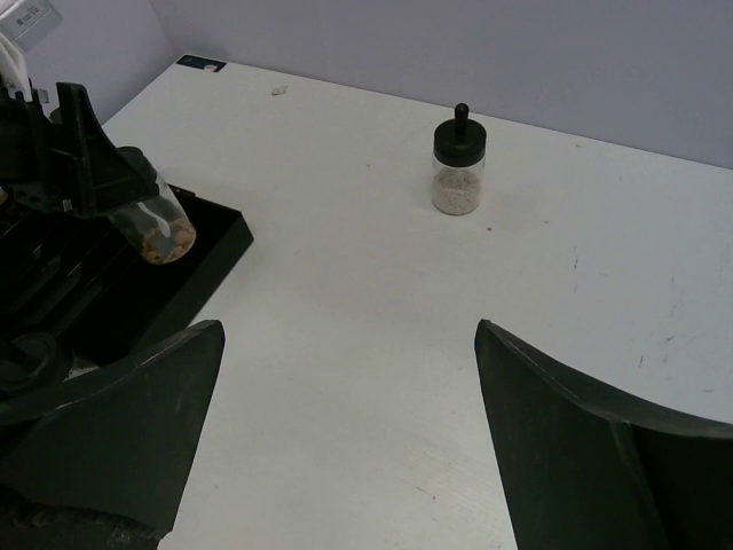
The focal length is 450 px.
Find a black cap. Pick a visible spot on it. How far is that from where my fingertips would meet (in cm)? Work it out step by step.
Where the fingertips would meet: pixel (347, 331), depth ≈ 14.9 cm
Black cap: pixel (459, 136), depth ≈ 51.9 cm
Ahead = object depth − fingertip depth = 51.9 − 14.9 = 37.0 cm
Right of the fingertips ≈ 11.4 cm
Down from the fingertips ≈ -18.5 cm
Total distance = √(ahead² + right² + down²) = √(37.0² + 11.4² + (-18.5)²) = 42.9 cm
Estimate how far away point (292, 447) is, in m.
0.456
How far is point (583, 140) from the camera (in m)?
0.651
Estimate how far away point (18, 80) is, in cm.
31.3
